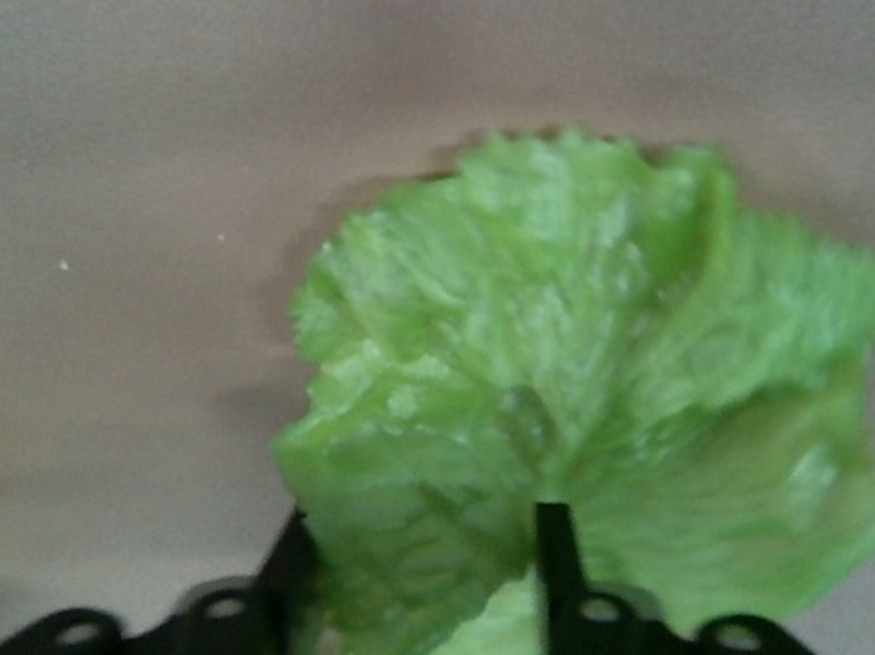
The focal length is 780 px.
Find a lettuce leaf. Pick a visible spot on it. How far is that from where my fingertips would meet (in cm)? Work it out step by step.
Where the fingertips would meet: pixel (437, 547), depth ~ 16.4 cm
Lettuce leaf: pixel (585, 383), depth ~ 13.6 cm
Forward = object depth - fingertip depth = 13.6 - 16.4 = -2.8 cm
Right of the fingertips ~ 2.8 cm
Down from the fingertips ~ -3.9 cm
Distance = sqrt(forward**2 + right**2 + down**2) = sqrt((-2.8)**2 + 2.8**2 + (-3.9)**2) = 5.6 cm
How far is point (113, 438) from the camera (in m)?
0.161
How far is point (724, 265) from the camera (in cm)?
13.1
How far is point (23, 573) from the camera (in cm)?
17.8
